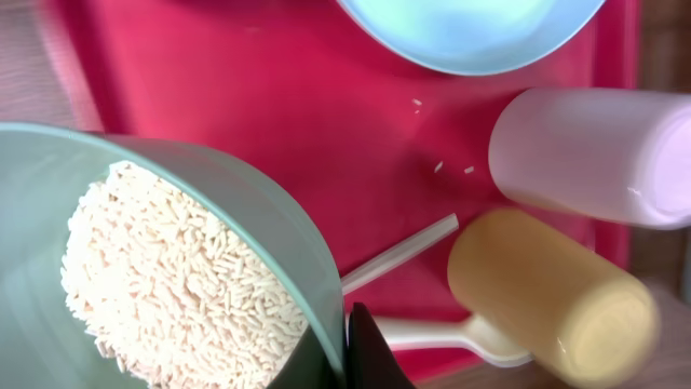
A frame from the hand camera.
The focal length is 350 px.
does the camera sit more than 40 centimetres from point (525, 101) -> No.
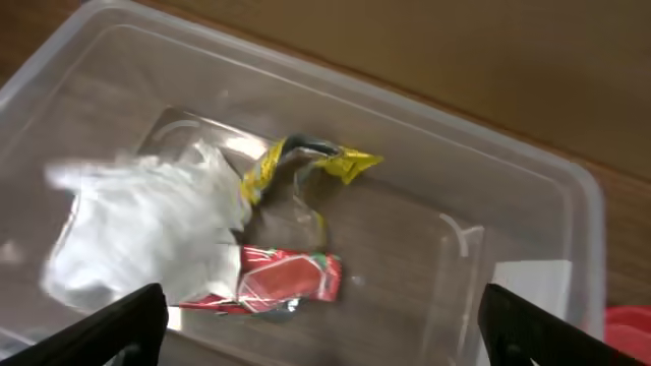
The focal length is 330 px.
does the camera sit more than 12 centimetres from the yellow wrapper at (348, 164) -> Yes.
